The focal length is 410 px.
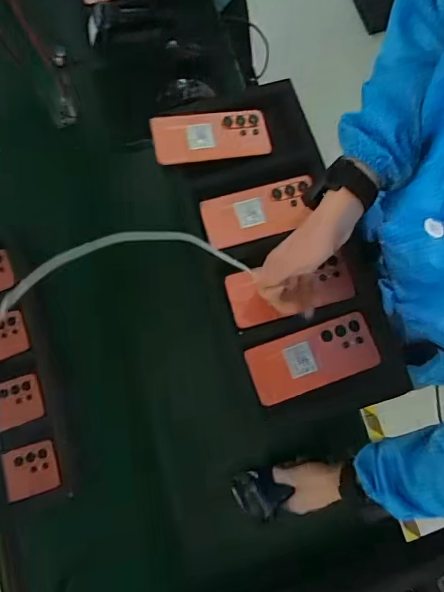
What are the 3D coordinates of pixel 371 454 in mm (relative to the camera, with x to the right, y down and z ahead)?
(176, 187, 485)

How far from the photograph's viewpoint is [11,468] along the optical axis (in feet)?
2.171

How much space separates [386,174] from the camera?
0.428 metres

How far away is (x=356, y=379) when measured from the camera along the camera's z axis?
1.760 feet

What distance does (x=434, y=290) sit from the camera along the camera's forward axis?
0.411 metres

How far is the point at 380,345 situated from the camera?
543mm

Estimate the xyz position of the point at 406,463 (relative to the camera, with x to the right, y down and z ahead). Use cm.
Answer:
(19.9, 18.1, 44.4)

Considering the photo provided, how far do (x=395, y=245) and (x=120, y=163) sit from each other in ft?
2.109

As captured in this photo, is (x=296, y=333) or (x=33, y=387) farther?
(x=33, y=387)

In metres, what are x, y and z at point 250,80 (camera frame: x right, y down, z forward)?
(0.065, -0.495, 0.944)

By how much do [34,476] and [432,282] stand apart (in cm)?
64.8

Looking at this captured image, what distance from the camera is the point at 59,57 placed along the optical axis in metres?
0.808

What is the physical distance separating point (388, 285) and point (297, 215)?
16.0 cm

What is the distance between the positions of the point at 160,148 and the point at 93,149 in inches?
14.01

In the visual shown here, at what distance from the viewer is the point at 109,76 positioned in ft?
2.831

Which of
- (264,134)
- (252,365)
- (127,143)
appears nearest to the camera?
(252,365)

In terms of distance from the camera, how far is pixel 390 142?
15.92 inches

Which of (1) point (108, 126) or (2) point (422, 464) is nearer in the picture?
(2) point (422, 464)

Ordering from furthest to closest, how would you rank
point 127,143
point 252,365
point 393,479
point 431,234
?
point 127,143
point 252,365
point 393,479
point 431,234

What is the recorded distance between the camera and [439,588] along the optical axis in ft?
1.771

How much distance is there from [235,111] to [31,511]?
0.684m

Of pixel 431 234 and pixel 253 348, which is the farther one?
pixel 253 348

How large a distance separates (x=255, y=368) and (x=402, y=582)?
0.348 metres
